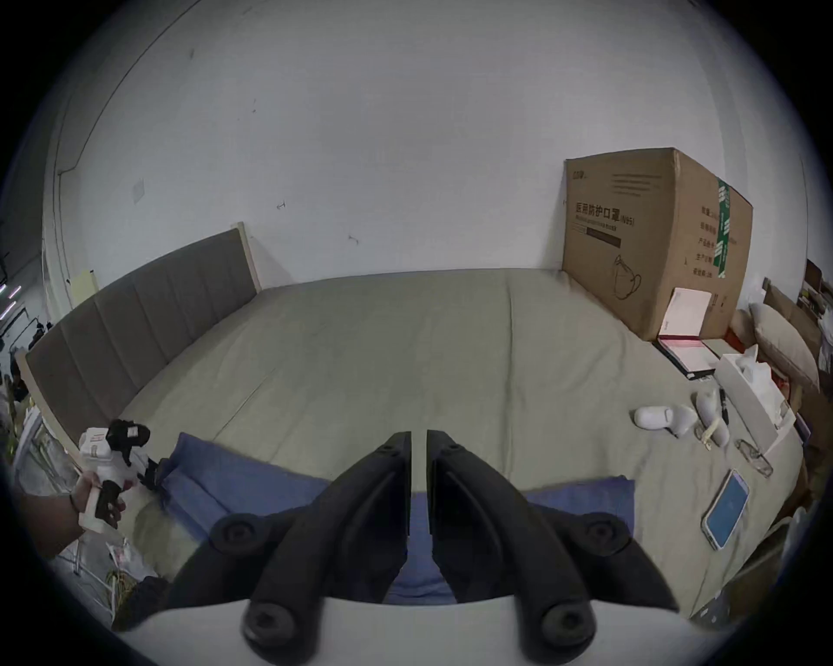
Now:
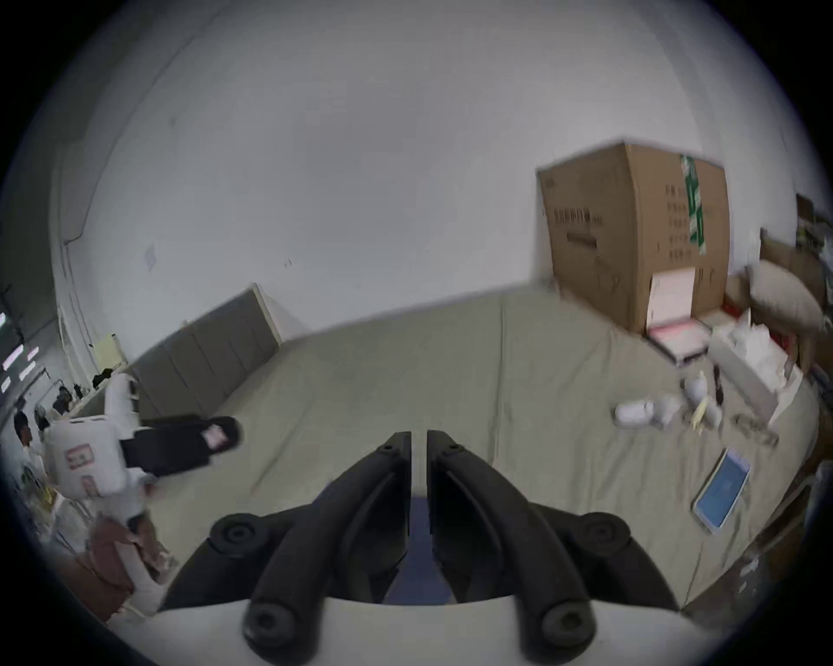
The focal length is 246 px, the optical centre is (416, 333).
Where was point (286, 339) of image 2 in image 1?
[265, 286]
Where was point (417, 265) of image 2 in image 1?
[423, 228]
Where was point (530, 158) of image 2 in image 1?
[557, 148]
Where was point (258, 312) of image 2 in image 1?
[240, 253]
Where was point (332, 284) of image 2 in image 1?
[326, 234]
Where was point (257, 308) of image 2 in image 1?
[240, 249]
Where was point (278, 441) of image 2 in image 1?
[241, 400]
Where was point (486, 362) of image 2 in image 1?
[494, 340]
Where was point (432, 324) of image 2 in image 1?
[431, 293]
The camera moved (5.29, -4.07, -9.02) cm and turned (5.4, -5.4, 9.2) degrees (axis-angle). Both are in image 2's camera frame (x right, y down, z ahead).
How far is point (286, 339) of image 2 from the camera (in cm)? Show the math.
In image 1: (265, 286)
Lens distortion: too large to triangulate
Estimated depth ≈ 132.3 cm
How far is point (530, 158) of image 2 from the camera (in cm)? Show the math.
In image 1: (557, 148)
Lens distortion: too large to triangulate
Estimated depth ≈ 81.8 cm
